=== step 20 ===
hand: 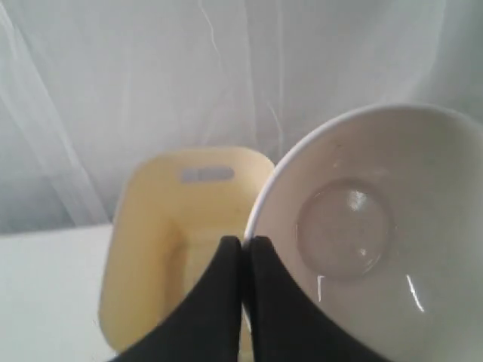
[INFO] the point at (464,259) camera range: 0.15 m
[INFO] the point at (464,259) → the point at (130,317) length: 0.29 m
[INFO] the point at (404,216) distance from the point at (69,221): 0.62 m
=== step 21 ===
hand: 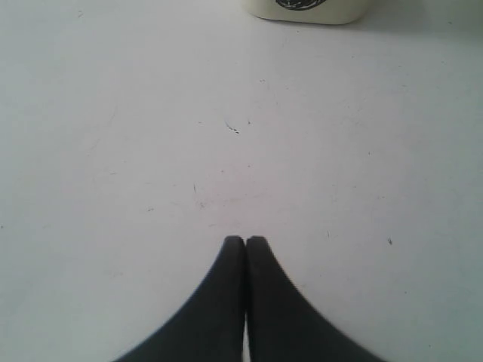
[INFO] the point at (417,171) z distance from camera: 0.29 m
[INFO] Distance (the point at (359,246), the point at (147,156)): 0.17 m
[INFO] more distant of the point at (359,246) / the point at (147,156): the point at (147,156)
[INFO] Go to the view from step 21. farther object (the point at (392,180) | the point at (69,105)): the point at (69,105)
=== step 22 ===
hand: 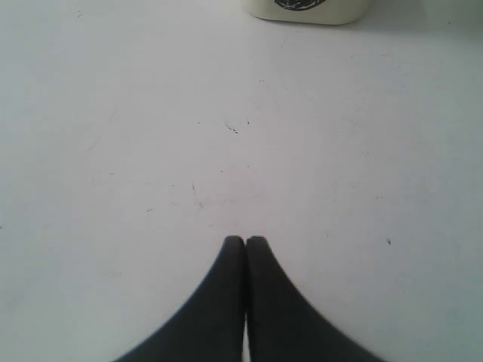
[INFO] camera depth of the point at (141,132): 0.31 m
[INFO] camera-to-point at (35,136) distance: 0.30 m
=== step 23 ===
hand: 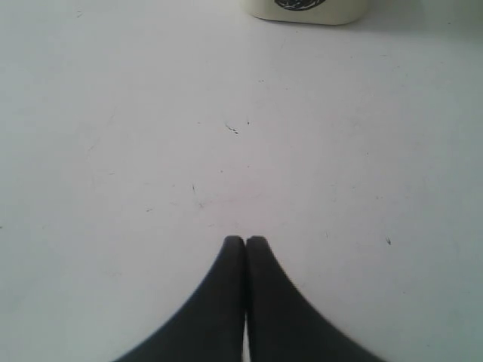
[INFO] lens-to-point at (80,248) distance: 0.23 m
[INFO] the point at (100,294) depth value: 0.22 m
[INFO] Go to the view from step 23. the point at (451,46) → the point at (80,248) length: 0.42 m
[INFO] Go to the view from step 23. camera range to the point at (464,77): 0.38 m
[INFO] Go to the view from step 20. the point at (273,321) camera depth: 0.07 m
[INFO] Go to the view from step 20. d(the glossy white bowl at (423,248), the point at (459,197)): 0.03 m
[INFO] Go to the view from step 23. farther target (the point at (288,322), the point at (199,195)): the point at (199,195)
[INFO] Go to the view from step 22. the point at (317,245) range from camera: 0.24 m
